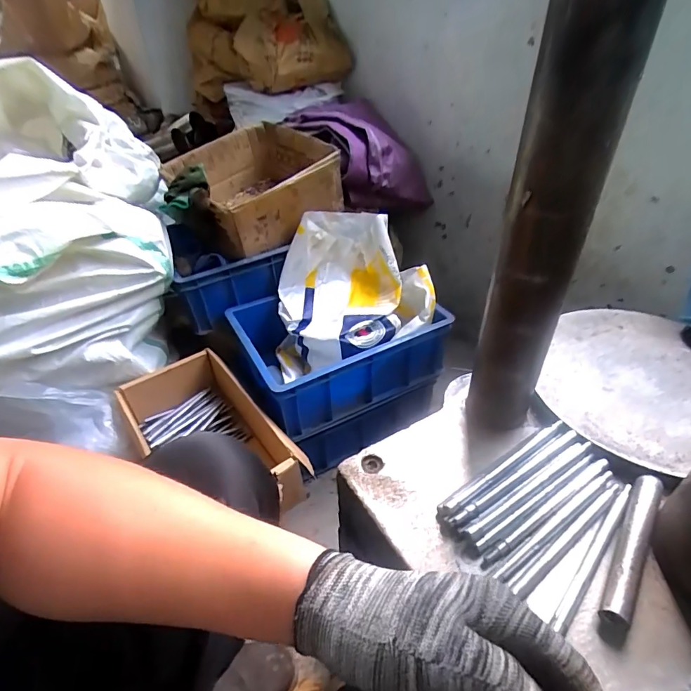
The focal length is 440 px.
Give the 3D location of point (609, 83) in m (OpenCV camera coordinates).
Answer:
(0.160, -0.158, 0.268)

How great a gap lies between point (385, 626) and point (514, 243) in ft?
0.931

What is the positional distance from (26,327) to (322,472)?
1.986ft

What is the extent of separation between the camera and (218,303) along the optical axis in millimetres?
964

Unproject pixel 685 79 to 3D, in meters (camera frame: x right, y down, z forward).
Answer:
(0.481, -0.377, 0.627)

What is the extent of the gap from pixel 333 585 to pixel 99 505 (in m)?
0.166

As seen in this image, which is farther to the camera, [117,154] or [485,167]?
[485,167]

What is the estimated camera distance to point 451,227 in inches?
49.21

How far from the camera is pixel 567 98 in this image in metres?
0.282

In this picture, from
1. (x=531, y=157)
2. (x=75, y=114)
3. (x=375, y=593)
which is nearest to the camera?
(x=375, y=593)

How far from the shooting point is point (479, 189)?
1.149 meters

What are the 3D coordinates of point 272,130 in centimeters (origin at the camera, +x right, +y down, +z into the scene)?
(-17.0, -49.9, 102.6)

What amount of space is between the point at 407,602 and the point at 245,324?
2.703ft

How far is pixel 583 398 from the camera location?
0.477m

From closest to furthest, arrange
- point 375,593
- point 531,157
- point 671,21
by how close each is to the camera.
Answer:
point 375,593
point 531,157
point 671,21

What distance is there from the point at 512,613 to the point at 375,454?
236 mm

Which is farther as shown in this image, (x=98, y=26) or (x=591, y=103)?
(x=98, y=26)

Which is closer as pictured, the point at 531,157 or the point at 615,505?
the point at 531,157

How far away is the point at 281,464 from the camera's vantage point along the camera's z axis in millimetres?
688

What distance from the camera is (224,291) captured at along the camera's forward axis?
0.951 meters

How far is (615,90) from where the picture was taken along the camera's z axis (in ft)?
0.886

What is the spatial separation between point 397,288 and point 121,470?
71.1 cm

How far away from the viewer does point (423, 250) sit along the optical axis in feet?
4.421
